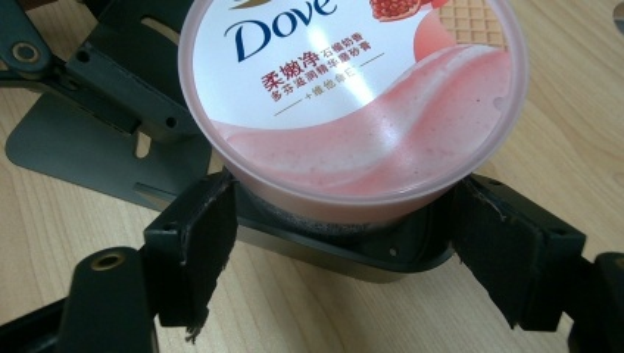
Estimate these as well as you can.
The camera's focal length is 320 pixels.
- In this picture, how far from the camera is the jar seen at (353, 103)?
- Around 3.3 in.
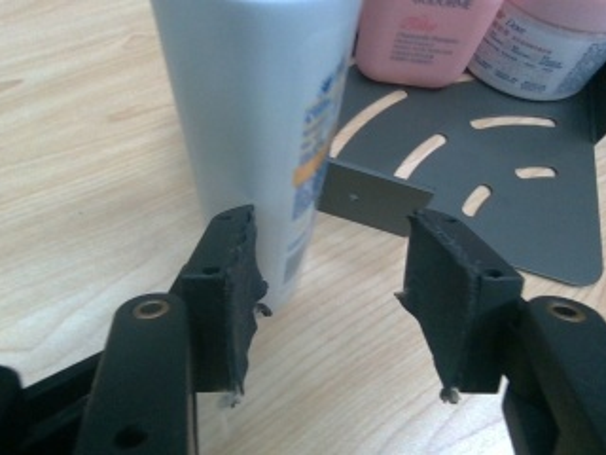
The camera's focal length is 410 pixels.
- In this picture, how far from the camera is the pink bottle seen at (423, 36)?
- Around 8.8 in.
